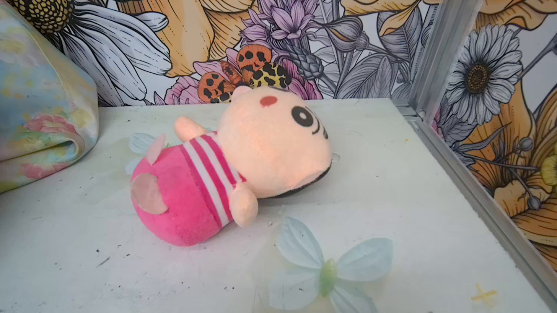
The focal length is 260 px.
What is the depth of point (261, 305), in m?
0.195
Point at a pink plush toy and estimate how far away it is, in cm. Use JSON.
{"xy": [199, 183], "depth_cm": 19.8}
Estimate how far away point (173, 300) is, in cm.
19.5
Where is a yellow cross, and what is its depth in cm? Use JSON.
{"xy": [485, 296], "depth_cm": 20.4}
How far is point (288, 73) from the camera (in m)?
0.423
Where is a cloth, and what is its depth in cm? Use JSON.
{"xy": [21, 125], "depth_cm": 27.8}
